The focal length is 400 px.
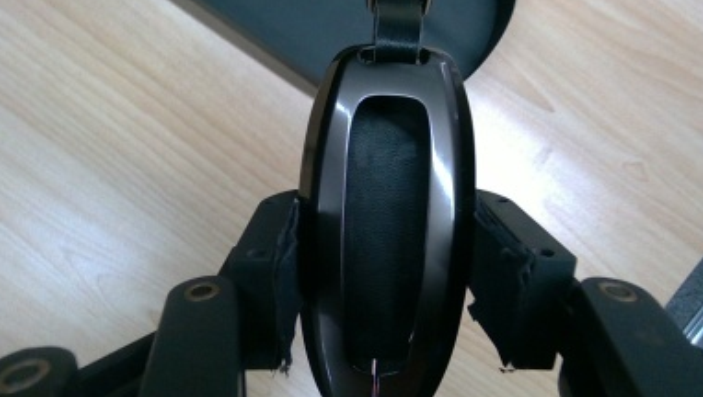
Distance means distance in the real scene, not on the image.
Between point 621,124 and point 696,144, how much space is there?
5.7cm

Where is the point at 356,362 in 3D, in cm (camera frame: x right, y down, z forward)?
(0.1, 4.0, 9.6)

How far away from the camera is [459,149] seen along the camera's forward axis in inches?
3.39

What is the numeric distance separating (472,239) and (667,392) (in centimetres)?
4.6

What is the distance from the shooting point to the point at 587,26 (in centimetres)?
27.7

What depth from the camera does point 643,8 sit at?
278 millimetres

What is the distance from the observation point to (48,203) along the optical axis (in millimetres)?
272

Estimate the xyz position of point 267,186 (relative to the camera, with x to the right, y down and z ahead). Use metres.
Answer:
(-0.058, -0.008, 0.275)

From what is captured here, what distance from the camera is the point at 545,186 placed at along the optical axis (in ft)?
0.923

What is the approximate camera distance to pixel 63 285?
27.4 cm

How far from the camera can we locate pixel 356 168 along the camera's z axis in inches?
3.46

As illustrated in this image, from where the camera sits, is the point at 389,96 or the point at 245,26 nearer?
the point at 389,96

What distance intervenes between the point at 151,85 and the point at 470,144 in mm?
252

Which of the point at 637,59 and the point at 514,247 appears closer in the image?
the point at 514,247

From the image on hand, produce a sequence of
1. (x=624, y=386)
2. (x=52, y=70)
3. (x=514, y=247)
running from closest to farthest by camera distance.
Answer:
(x=624, y=386) → (x=514, y=247) → (x=52, y=70)

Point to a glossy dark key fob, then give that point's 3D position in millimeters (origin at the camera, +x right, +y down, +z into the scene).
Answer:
(385, 226), at (8, 6, 89)

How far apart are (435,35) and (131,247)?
255 millimetres

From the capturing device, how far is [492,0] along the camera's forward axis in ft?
0.896
